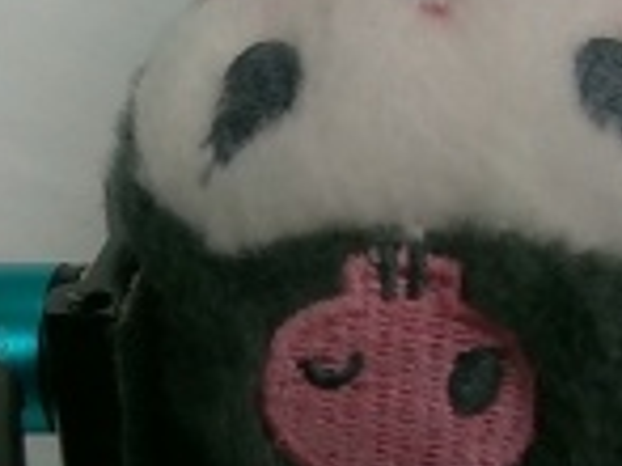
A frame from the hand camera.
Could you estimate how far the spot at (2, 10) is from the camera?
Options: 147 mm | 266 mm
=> 147 mm
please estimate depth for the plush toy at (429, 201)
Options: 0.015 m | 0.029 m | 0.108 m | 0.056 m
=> 0.056 m
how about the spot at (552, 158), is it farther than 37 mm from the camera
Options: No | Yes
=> Yes
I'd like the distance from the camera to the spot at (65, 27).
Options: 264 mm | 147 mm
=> 147 mm
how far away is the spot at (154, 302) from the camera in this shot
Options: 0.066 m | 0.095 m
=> 0.066 m
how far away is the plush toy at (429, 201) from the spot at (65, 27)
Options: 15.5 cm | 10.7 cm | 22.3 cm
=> 10.7 cm
